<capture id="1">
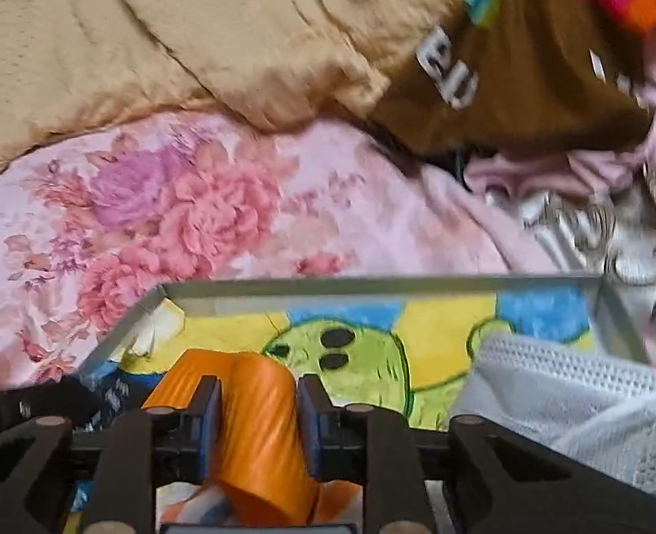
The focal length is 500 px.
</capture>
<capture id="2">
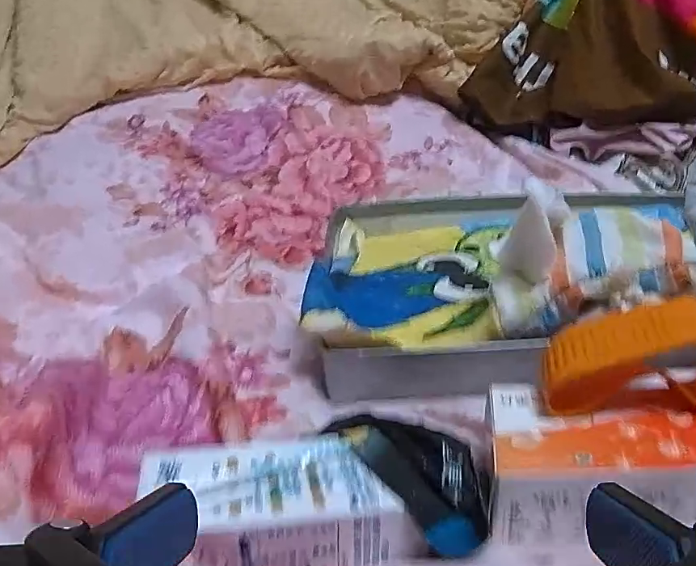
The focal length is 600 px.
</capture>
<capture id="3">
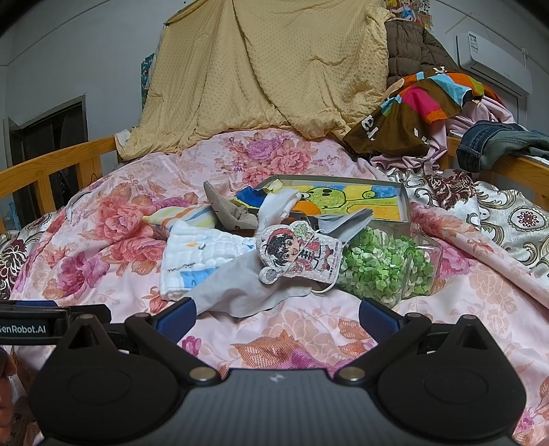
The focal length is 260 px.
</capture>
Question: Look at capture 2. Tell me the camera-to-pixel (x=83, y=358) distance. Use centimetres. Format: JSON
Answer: {"answer_cm": 31.5}

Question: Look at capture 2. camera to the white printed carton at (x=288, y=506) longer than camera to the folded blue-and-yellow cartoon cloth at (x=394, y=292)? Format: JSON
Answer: {"answer": false}

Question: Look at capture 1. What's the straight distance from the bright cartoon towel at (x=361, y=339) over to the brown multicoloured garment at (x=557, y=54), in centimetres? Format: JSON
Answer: {"answer_cm": 30.7}

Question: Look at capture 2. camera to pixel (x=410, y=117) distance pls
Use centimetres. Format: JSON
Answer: {"answer_cm": 76.2}

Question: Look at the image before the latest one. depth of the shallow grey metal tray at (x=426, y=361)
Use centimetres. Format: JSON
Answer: {"answer_cm": 32.2}

